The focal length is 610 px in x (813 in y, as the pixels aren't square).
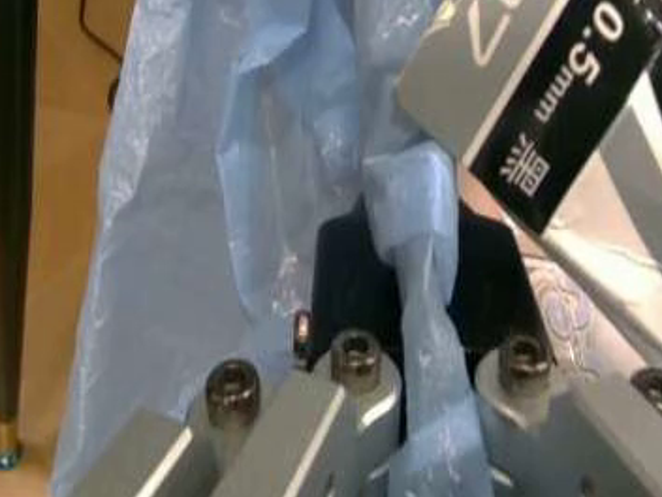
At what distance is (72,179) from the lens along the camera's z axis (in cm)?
92.2

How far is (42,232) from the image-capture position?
88.1cm

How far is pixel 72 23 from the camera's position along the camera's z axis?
1.027 m

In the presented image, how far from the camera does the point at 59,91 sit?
97.3cm

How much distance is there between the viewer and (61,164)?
3.046ft

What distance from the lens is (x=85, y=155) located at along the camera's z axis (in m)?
0.944

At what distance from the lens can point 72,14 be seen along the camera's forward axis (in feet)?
3.392
